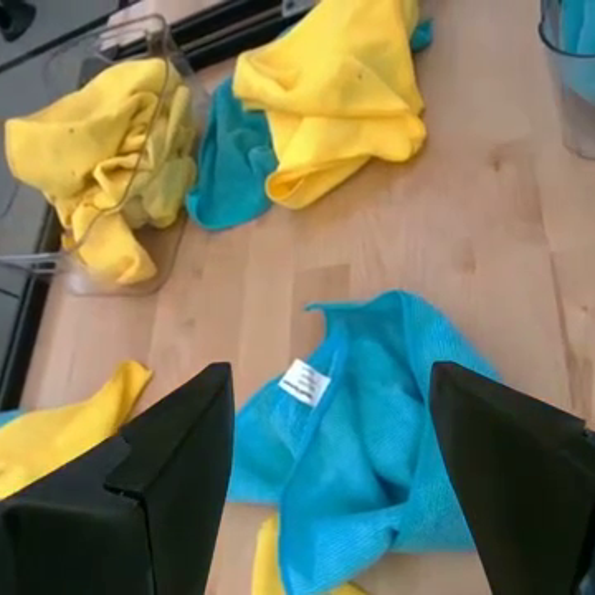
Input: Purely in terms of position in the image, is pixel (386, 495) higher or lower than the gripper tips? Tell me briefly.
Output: Pixel (386, 495) is lower in the image.
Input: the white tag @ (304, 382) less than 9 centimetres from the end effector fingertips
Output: No
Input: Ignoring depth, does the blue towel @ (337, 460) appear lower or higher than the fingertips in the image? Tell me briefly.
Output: The blue towel @ (337, 460) is lower in the image.
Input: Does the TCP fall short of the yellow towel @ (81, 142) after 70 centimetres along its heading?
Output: No
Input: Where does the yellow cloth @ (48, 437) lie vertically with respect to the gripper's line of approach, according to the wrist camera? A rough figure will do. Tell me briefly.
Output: Should be 19 centimetres down.
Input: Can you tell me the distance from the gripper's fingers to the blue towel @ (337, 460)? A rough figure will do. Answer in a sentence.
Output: That's about 22 centimetres.
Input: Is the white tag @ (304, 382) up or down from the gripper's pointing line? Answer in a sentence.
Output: To aim directly at the white tag @ (304, 382), the end effector must shift, in its own frame, down.
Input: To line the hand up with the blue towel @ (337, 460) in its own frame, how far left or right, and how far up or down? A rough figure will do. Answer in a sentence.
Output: The alignment correction needed for the blue towel @ (337, 460) in the tool frame is 2 centimetres right and 14 centimetres down.
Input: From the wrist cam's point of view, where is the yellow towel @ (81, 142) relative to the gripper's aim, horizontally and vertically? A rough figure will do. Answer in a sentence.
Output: Translate 18 centimetres left and 3 centimetres up.
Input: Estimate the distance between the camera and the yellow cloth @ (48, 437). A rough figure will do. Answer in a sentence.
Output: The camera is 43 centimetres from the yellow cloth @ (48, 437).
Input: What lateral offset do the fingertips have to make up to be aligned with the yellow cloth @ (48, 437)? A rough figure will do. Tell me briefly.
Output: 20 centimetres left or so.
